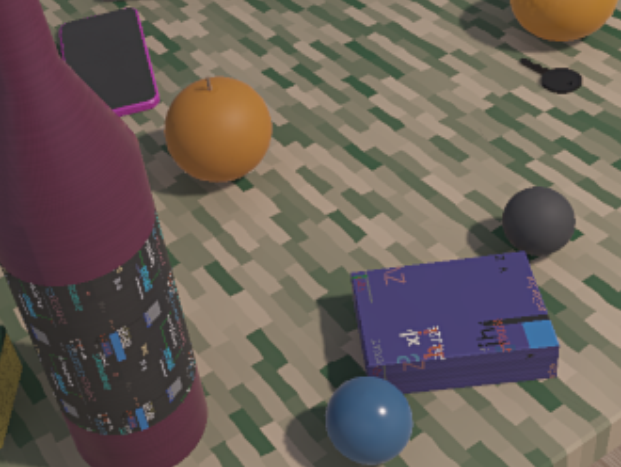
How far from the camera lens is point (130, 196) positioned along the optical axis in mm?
423

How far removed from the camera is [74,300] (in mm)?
436

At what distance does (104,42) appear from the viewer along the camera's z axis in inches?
32.27

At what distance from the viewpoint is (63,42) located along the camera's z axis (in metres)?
0.83

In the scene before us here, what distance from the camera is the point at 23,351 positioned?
0.60 metres

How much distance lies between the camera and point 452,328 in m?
0.56
